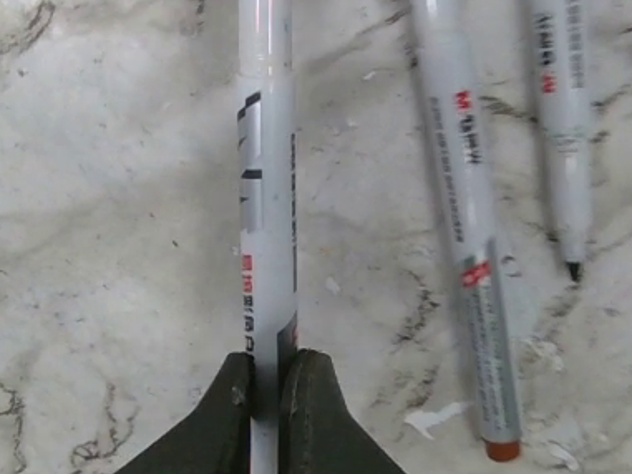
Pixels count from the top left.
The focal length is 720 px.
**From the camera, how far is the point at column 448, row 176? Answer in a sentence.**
The point at column 448, row 176 appears at a camera distance of 0.148 metres.

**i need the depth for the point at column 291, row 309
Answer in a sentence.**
The depth of the point at column 291, row 309 is 0.135 metres.

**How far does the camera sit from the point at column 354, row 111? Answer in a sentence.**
The z-distance from the camera to the point at column 354, row 111 is 0.150 metres.

